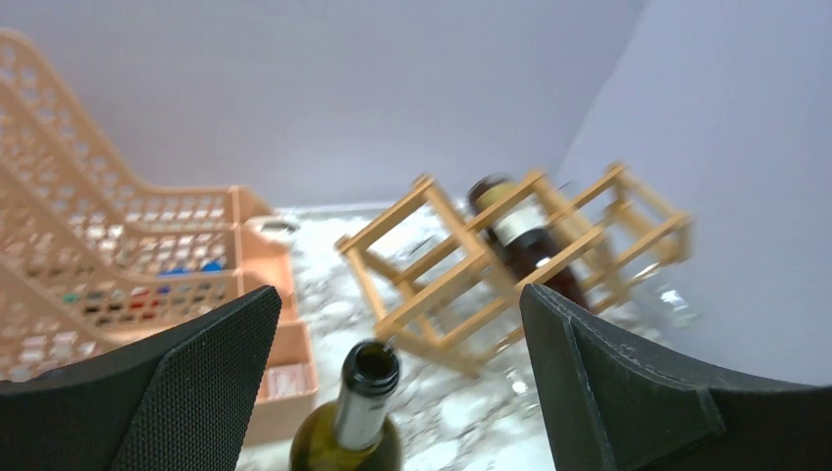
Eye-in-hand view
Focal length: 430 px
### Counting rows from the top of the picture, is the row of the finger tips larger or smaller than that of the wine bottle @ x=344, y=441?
smaller

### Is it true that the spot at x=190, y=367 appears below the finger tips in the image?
yes

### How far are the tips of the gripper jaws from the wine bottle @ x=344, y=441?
about 0.134 m

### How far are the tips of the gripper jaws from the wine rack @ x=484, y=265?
about 0.231 m

